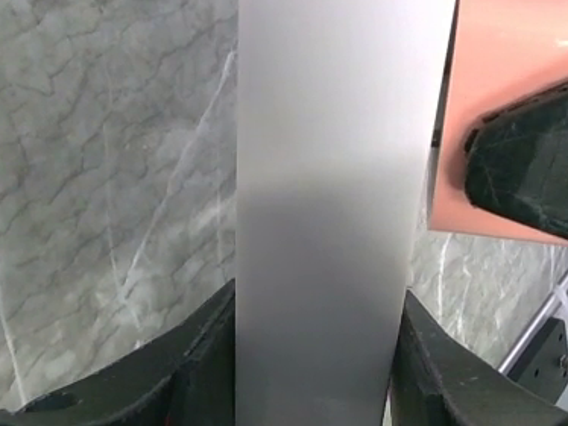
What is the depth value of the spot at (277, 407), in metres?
Approximately 0.117 metres.
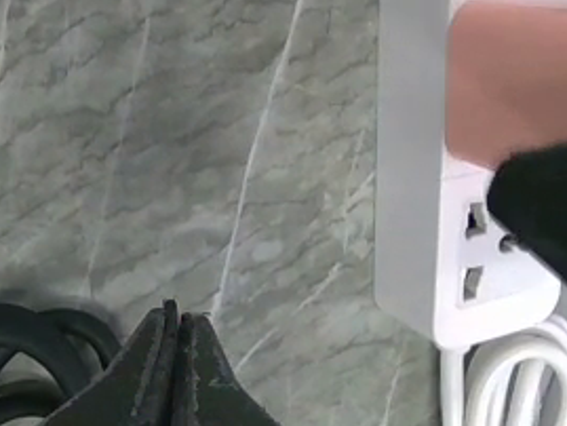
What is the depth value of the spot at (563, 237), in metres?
Approximately 0.147 metres.
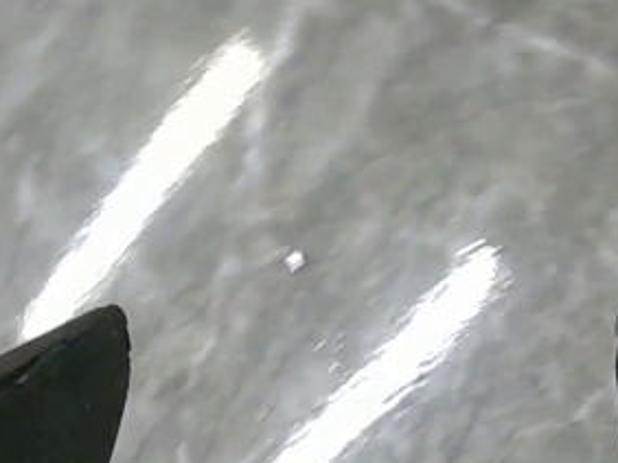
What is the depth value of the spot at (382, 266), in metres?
Approximately 0.266 metres.
